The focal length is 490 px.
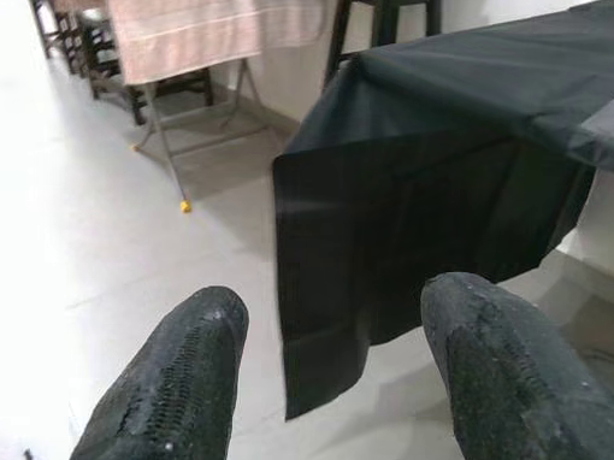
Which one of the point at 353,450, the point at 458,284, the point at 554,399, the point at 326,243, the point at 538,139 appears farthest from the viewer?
the point at 353,450

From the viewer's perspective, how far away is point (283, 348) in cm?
65.3

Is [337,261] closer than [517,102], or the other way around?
[517,102]

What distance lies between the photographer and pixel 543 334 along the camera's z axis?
2.86 inches

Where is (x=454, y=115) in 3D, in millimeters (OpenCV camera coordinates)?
(123, -96, 412)

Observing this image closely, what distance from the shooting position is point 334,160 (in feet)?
1.635

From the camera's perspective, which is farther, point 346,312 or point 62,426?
point 62,426

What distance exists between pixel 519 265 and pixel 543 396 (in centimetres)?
96.1

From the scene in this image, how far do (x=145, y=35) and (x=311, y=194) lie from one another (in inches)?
31.99

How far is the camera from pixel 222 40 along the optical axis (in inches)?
48.50

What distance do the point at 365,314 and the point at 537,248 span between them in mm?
445

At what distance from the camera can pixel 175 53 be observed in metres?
1.180

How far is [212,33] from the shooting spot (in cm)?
121.0

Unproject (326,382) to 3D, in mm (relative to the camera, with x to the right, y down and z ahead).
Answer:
(31, 235, 754)

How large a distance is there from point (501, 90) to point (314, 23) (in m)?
1.112

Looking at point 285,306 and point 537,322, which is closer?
point 537,322

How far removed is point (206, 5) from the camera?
1172 millimetres

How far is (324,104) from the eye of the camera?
47.1cm

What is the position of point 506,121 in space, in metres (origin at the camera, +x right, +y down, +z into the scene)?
(0.145, -0.079, 0.360)

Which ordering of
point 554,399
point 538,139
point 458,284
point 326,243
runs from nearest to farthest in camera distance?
1. point 554,399
2. point 458,284
3. point 538,139
4. point 326,243

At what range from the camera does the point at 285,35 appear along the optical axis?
4.374 feet

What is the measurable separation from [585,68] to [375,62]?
0.540 feet

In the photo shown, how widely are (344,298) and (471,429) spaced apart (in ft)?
1.862
